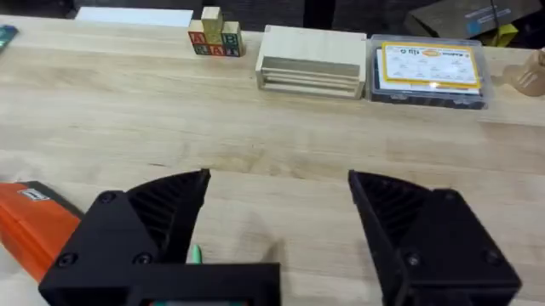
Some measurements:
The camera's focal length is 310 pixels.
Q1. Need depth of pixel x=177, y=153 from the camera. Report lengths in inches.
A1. Around 20.4 in.

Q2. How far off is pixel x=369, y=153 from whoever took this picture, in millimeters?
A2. Around 509 mm.

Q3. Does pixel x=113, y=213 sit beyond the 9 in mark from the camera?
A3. No.

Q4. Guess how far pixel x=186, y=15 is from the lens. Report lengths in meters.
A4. Around 1.085 m.

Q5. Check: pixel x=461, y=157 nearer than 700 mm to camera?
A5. Yes.

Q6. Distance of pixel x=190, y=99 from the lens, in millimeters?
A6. Around 569 mm.

